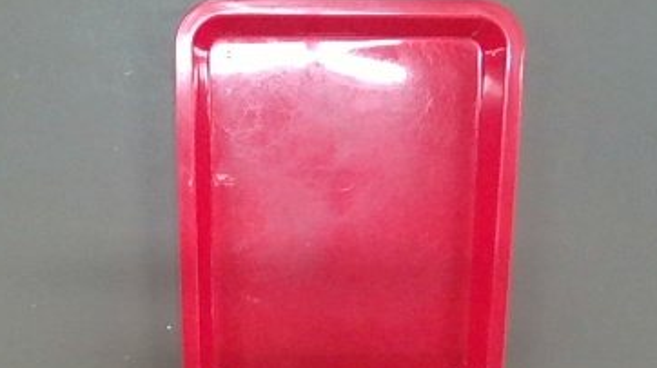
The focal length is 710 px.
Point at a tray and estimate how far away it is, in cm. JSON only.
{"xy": [195, 203], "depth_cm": 55.0}
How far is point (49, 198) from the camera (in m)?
0.57
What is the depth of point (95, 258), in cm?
58.3
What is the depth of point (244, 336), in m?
0.60
